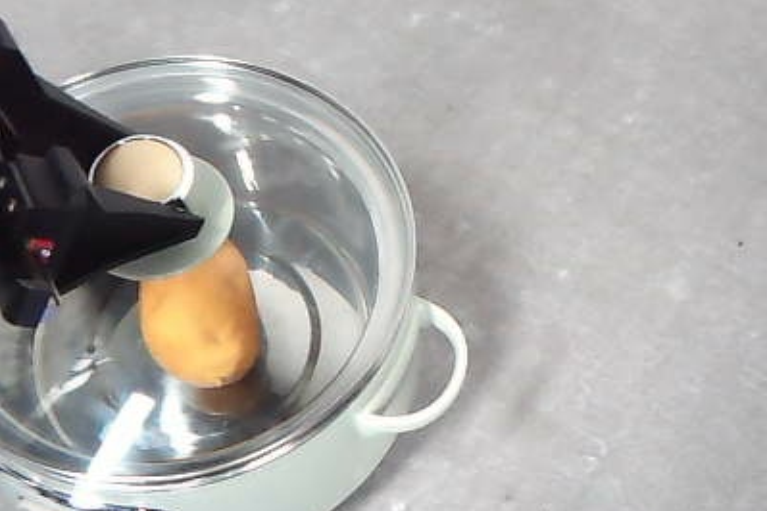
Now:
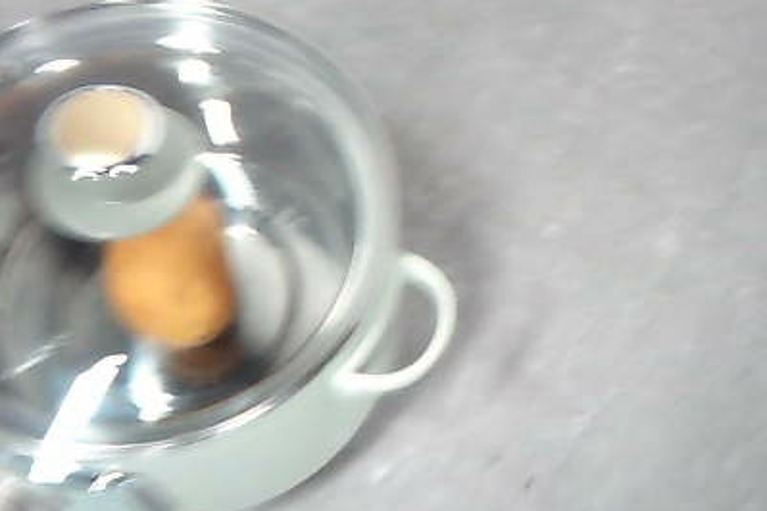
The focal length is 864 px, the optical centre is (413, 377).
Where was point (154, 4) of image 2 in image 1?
[190, 64]
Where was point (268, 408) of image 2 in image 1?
[293, 444]
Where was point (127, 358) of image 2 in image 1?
[161, 395]
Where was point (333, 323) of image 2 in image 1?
[356, 363]
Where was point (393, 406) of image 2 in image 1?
[410, 445]
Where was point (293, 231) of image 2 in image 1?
[316, 277]
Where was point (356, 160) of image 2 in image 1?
[378, 209]
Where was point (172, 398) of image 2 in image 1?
[201, 435]
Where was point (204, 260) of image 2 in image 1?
[232, 303]
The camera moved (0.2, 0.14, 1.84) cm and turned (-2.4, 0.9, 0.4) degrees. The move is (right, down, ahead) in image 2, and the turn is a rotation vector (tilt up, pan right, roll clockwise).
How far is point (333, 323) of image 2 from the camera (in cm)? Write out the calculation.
In image 1: (356, 363)
Lens distortion: small
Without the rotation = (356, 363) rotated by (2.4, -0.9, -0.4) degrees = (342, 327)
Disparity in x = 342 - 333 = 9 px, too small to triangulate
Depth by eye: about 38.3 cm
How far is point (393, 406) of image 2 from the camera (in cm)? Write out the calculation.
In image 1: (410, 445)
Lens distortion: small
Without the rotation = (410, 445) rotated by (2.4, -0.9, -0.4) degrees = (397, 409)
Disparity in x = 397 - 393 = 4 px, too small to triangulate
Depth by eye: about 51.1 cm
